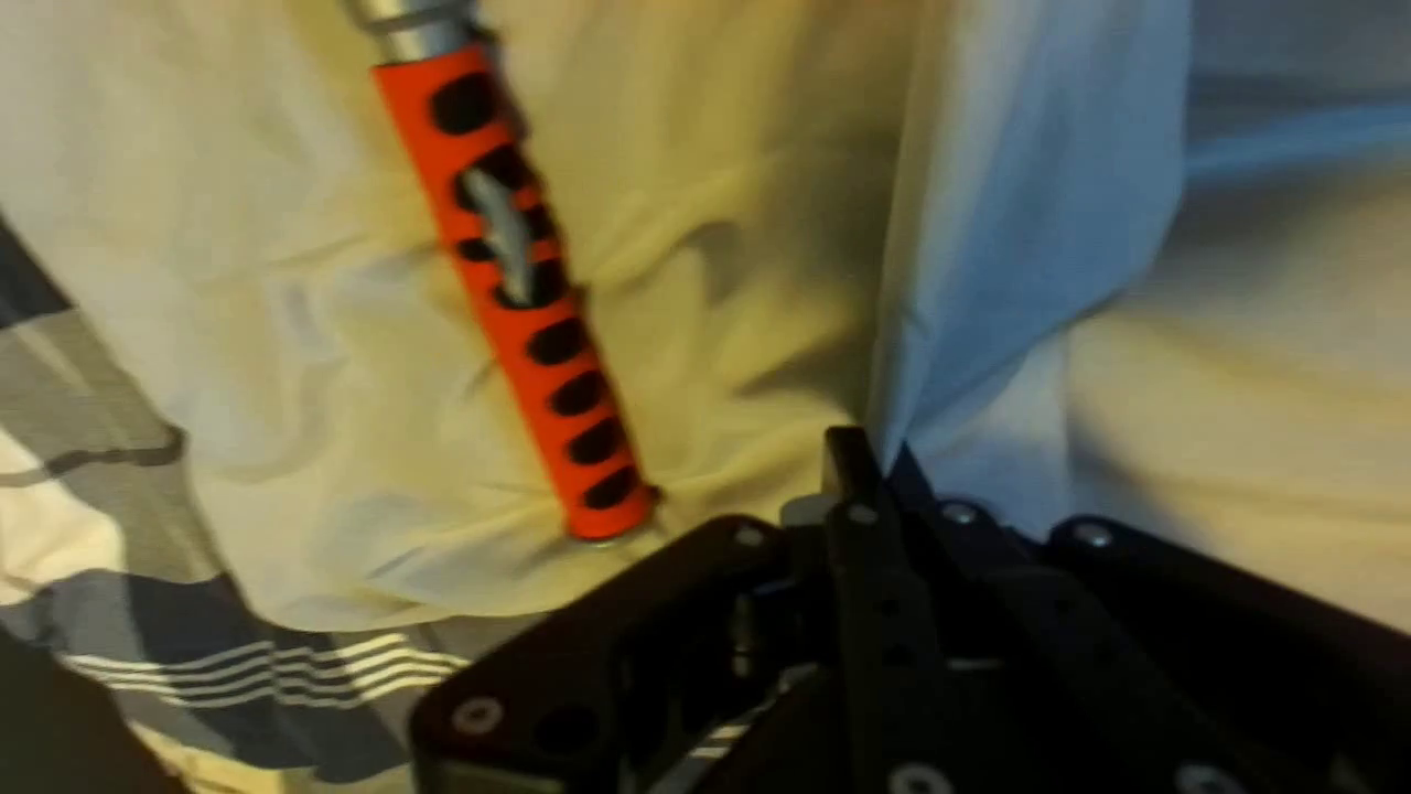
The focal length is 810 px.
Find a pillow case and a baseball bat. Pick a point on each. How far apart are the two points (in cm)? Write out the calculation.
Pillow case: pixel (707, 332), depth ≈ 26.5 cm
Baseball bat: pixel (528, 332), depth ≈ 26.5 cm
Offset across the image ≈ 5.9 cm
Depth offset = 26.5 − 26.5 = 0.0 cm
Distance = √(offset across the image² + depth offset²) = √(5.9² + 0.0²) = 5.9 cm
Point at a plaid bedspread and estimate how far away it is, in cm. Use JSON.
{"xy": [165, 617], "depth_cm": 47.2}
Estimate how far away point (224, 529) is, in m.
0.416
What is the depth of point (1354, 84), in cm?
16.6
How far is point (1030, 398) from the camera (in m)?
0.210
